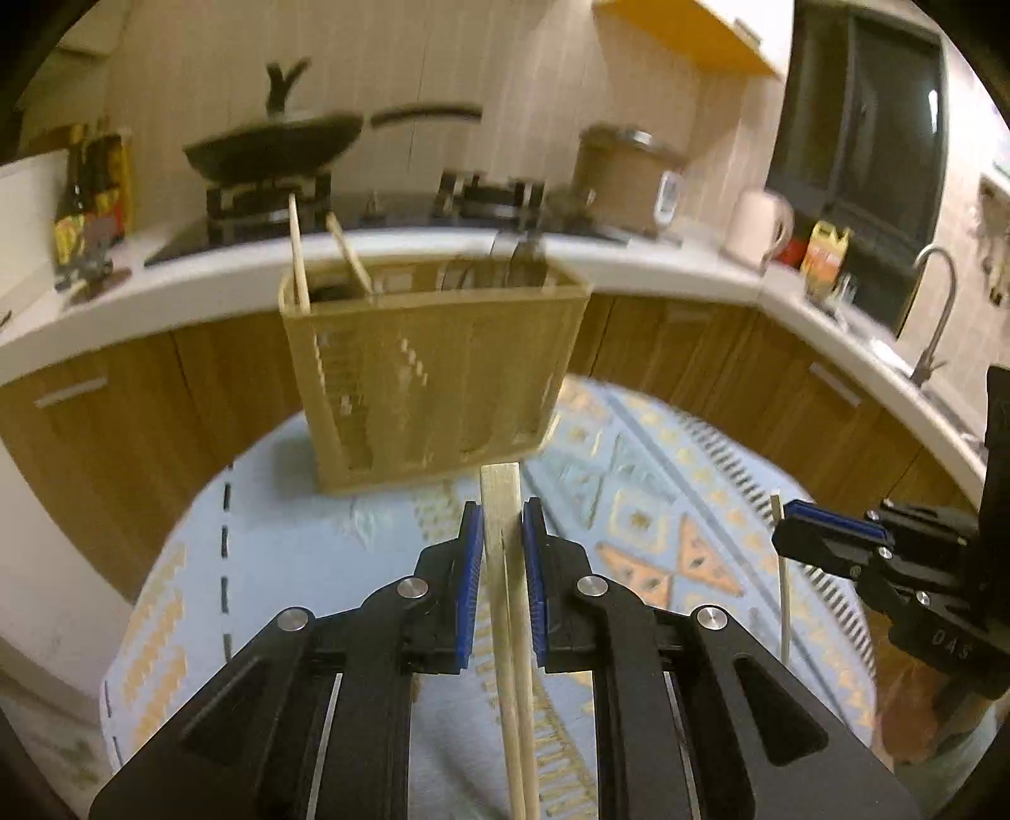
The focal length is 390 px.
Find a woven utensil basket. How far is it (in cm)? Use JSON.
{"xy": [418, 380], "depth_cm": 21.8}
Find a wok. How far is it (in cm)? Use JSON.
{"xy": [278, 146], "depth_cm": 36.3}
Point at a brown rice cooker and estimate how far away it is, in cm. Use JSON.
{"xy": [629, 178], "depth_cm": 69.3}
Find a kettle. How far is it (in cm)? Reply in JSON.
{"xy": [759, 231], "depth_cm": 81.2}
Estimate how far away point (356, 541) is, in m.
0.23
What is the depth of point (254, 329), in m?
0.34
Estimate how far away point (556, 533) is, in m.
0.26
